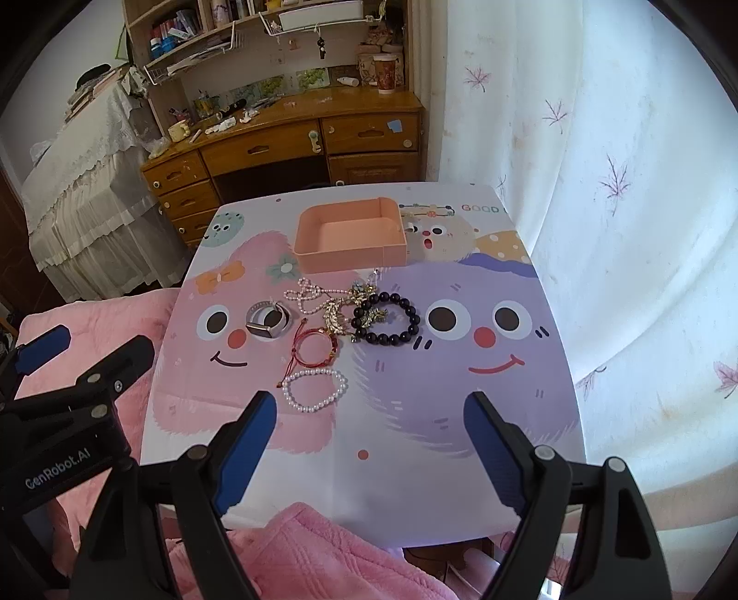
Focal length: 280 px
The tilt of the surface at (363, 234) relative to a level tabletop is 1 deg.
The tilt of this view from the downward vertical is 35 deg.
